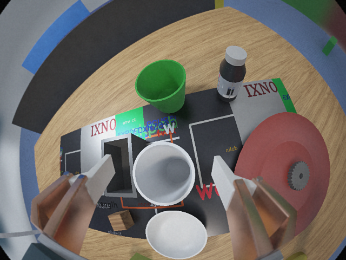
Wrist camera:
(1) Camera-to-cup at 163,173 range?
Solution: 0.208 meters.
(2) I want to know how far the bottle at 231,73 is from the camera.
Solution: 0.159 meters.
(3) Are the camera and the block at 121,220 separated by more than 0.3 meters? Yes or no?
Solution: No.
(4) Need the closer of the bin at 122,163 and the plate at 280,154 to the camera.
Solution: The plate.
